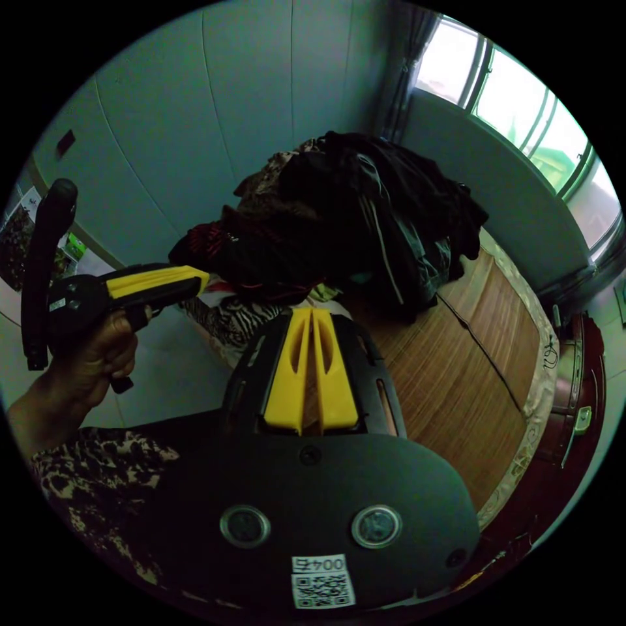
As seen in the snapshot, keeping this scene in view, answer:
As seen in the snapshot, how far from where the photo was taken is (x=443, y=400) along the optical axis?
0.707 meters

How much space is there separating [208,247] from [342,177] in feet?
1.887

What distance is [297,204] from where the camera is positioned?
651 millimetres

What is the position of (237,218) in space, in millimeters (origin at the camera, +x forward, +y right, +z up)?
(723, -354, 451)

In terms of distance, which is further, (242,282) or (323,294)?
(323,294)

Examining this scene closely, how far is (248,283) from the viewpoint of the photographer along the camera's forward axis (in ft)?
1.832

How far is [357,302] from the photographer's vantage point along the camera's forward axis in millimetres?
850

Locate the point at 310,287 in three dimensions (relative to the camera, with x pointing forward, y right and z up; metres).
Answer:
(0.644, -0.017, 0.102)

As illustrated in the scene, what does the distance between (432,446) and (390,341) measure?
575 mm

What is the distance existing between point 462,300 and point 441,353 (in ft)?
1.236

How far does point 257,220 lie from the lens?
0.722 metres

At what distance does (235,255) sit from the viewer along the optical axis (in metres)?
0.569

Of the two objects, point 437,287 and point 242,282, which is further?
point 437,287

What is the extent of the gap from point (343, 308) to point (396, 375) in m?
0.390

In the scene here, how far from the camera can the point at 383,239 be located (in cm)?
66.9

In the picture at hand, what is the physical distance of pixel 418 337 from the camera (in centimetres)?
80.6

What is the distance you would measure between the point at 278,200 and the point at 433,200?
68.5cm

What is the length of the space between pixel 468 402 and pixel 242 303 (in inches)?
46.82

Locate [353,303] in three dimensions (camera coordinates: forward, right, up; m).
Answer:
(0.849, 0.185, 0.062)

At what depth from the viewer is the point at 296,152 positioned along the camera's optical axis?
68.0cm
